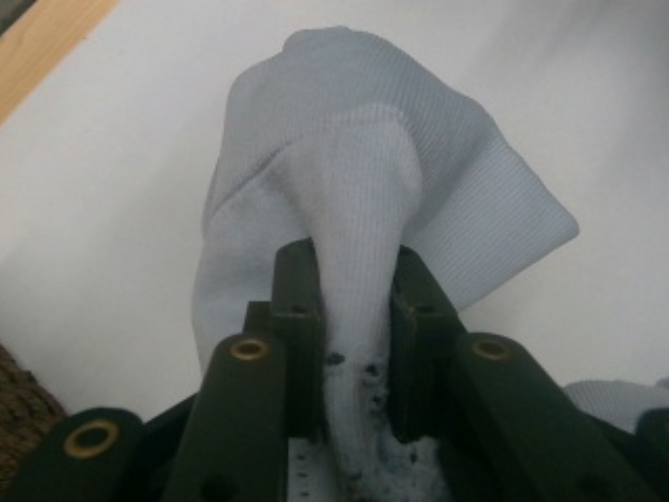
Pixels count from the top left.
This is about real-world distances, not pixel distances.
> what is distance between the spot at pixel x=452, y=327 and the spot at pixel x=189, y=268
About 24.1 cm.
> what is distance between the spot at pixel x=632, y=212 and the spot at pixel x=128, y=256
About 32.7 cm.
> what is distance between the spot at pixel x=563, y=457 and the spot at pixel x=605, y=243
About 27.9 cm.
> Pick the farther one: the spot at pixel x=452, y=327 or the spot at pixel x=632, y=212.
The spot at pixel x=632, y=212.
> More than 20 cm between the camera and the spot at pixel x=189, y=268? True or false?
True.
